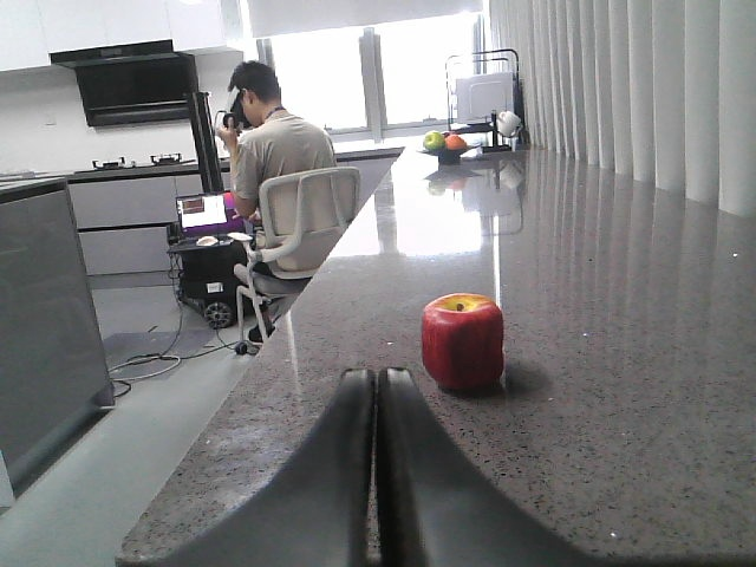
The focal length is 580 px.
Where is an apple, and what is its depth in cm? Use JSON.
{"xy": [462, 343], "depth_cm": 42.0}
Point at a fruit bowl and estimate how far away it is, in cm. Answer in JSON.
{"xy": [445, 143], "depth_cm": 230.0}
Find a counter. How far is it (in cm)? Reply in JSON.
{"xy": [614, 402], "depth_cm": 41.1}
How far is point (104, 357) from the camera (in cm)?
241.1
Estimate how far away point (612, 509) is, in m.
0.305
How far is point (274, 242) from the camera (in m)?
2.380
